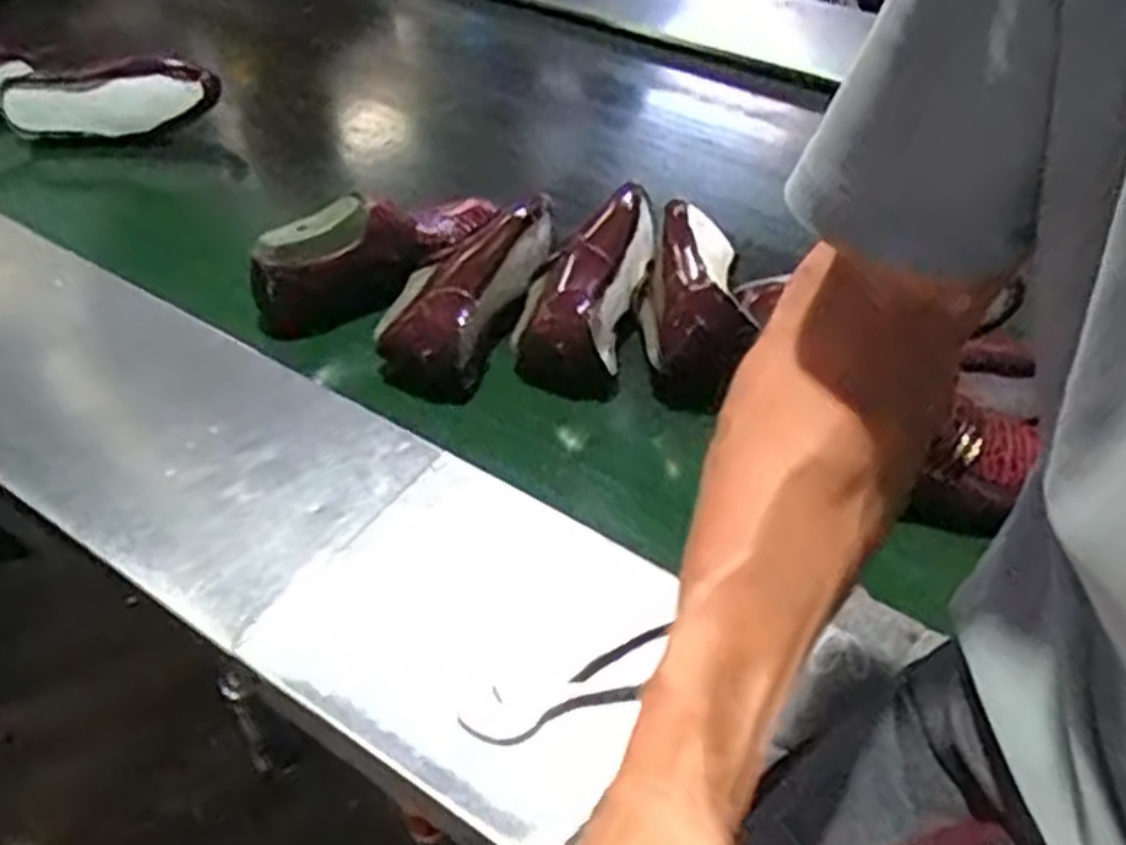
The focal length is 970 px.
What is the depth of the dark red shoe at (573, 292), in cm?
91.3
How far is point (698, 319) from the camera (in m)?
0.829
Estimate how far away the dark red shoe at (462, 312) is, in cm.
89.6
